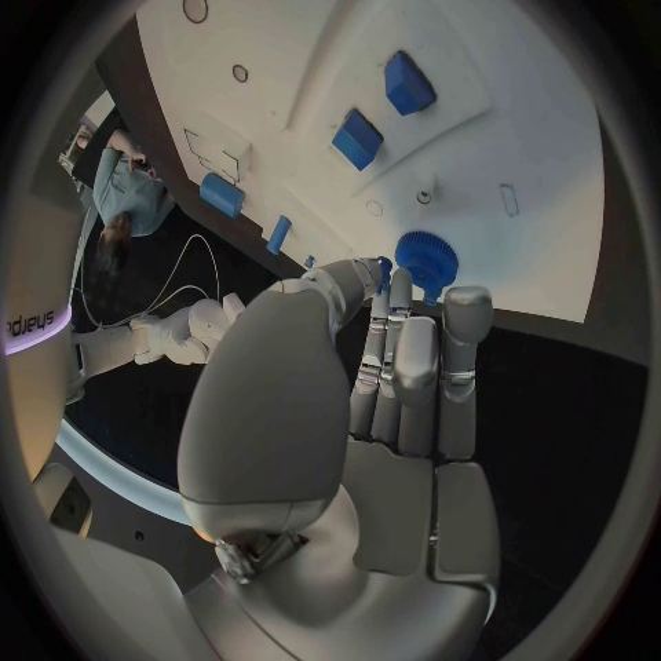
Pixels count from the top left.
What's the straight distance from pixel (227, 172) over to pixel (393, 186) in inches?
Approx. 7 inches.
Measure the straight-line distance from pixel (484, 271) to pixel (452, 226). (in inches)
Approx. 2 inches.
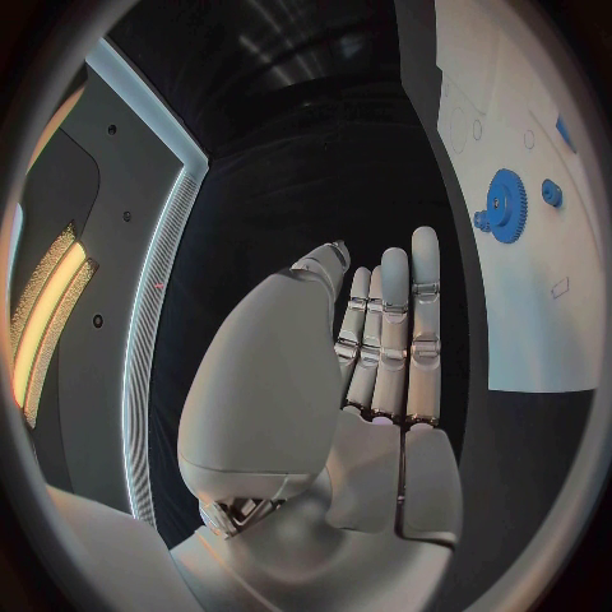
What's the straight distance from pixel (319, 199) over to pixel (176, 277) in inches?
Approx. 46 inches.
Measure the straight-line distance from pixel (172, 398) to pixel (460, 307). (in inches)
Approx. 64 inches.
